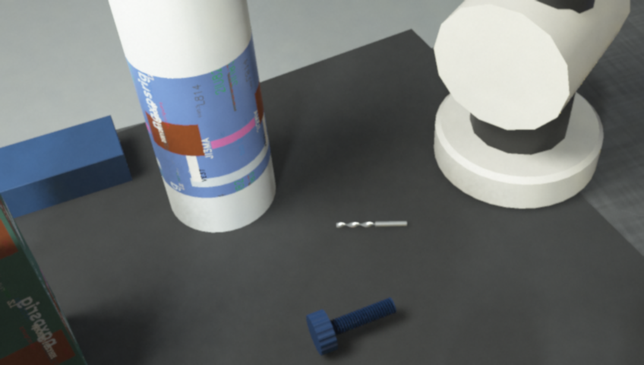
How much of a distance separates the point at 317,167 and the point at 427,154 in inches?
3.71

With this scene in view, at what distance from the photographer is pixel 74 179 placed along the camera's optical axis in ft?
2.091

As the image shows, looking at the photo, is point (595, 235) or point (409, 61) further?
point (409, 61)

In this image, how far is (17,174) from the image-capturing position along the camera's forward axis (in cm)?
63.0

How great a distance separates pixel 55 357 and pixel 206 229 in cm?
16.9

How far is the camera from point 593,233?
59.2 centimetres

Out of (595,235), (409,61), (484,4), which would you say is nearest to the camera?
(484,4)

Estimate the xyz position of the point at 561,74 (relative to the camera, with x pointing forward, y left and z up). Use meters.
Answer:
(0.508, -0.156, 0.071)

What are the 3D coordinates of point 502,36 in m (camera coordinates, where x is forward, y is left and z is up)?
(0.518, -0.120, 0.097)

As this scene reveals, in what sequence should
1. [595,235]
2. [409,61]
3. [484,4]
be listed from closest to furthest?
1. [484,4]
2. [595,235]
3. [409,61]

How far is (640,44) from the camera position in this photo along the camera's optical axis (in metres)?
0.748

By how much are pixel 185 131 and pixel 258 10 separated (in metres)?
1.868

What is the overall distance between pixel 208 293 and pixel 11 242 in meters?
0.192

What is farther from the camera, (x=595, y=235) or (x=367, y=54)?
(x=367, y=54)

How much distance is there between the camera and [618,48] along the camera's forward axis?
29.36 inches

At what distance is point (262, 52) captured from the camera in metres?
2.196

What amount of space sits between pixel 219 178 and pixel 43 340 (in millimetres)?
172

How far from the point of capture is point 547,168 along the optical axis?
1.947ft

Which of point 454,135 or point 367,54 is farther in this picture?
point 367,54

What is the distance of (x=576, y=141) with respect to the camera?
61.2cm

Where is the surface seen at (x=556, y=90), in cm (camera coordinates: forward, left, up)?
(51.9, -15.6, 6.2)

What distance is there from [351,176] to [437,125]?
8.2cm

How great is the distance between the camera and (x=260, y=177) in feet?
1.972
